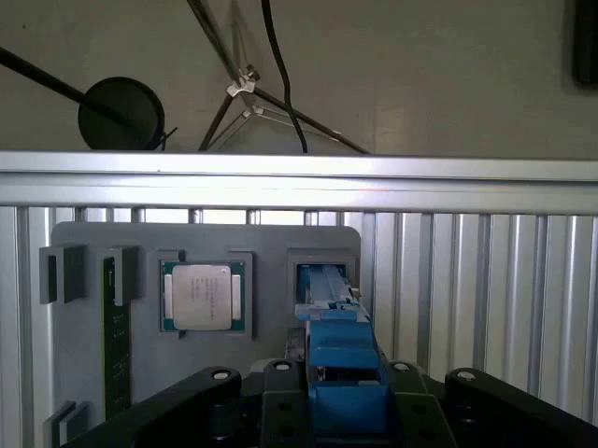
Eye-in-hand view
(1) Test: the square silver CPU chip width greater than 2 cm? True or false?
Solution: true
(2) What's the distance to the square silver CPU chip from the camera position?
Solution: 23.2 cm
